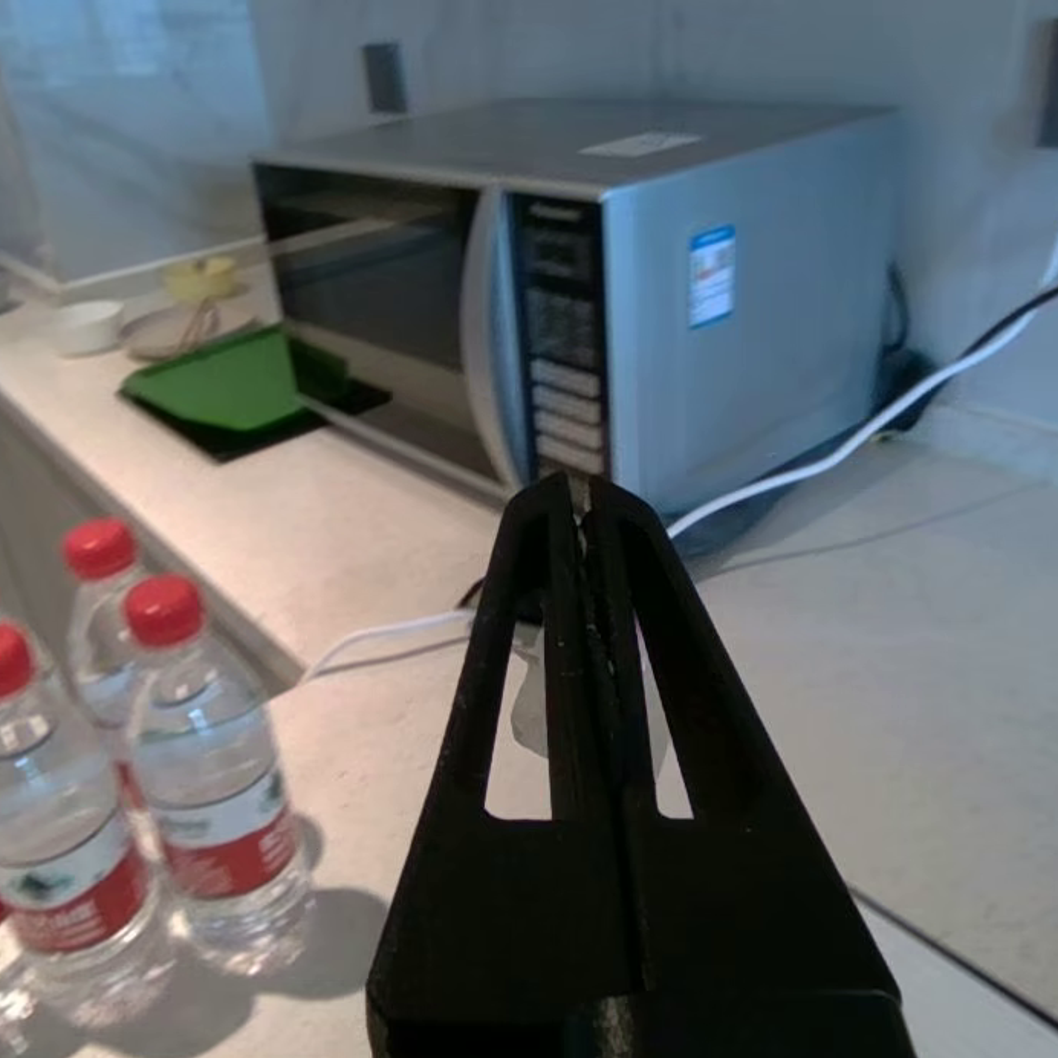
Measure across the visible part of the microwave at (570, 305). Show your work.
Actual size ~ 53.1 cm
Opposite edges: (278, 298), (884, 313)
Apparent size = sqrt((884 - 278)**2 + (313 - 298)**2) = 606 px
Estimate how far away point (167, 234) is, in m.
1.470
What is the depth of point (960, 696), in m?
0.597
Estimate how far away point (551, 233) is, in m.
0.641
